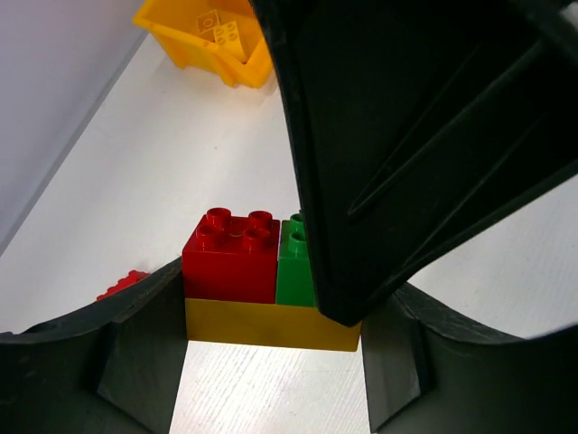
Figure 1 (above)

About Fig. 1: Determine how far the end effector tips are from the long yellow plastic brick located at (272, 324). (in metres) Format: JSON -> {"result_m": 0.030}
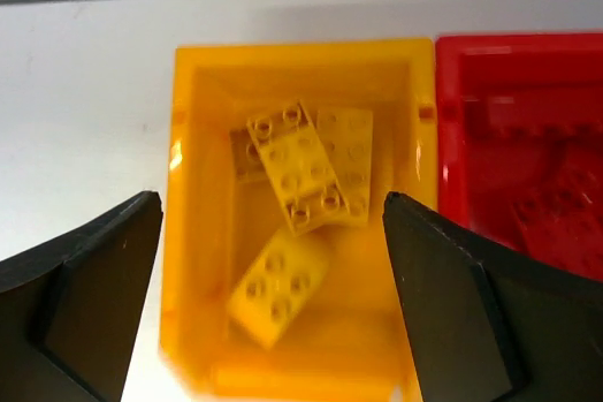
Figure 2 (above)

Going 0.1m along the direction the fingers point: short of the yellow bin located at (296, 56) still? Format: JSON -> {"result": false}
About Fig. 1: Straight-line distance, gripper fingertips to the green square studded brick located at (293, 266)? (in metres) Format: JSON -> {"result_m": 0.033}
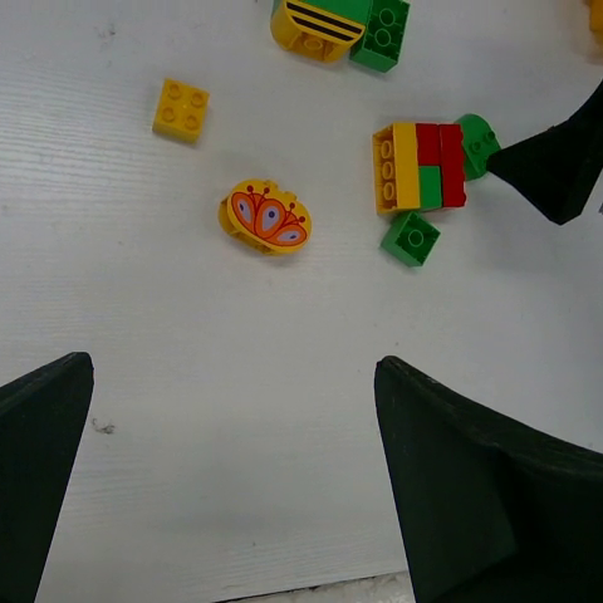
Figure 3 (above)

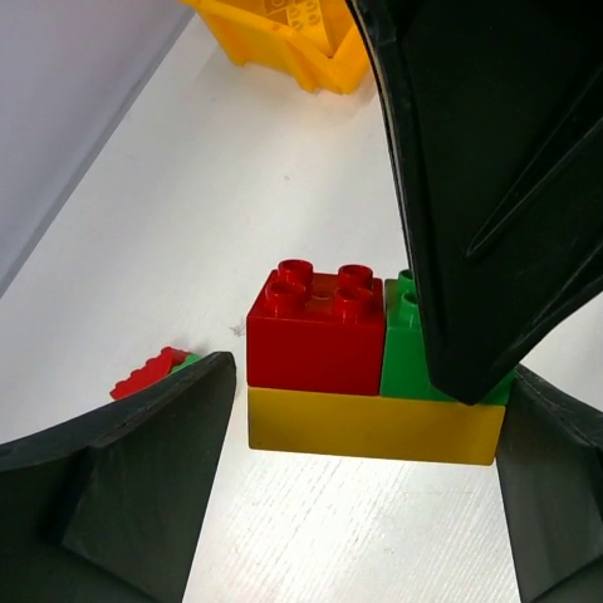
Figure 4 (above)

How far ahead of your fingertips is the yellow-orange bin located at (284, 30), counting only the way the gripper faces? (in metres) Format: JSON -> {"result_m": 0.333}
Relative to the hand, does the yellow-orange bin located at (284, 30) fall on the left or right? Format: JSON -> {"result": "left"}
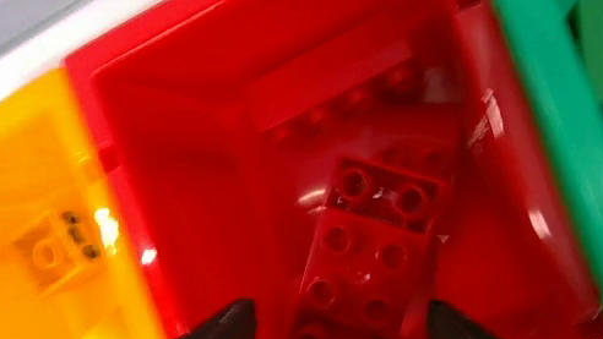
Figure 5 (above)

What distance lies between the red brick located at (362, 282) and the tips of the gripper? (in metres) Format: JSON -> {"result_m": 0.023}
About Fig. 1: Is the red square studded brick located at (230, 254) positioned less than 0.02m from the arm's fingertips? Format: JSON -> {"result": false}
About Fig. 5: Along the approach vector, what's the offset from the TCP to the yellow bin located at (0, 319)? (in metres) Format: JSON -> {"result_m": 0.032}
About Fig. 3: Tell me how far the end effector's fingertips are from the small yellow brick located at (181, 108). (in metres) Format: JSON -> {"result_m": 0.237}
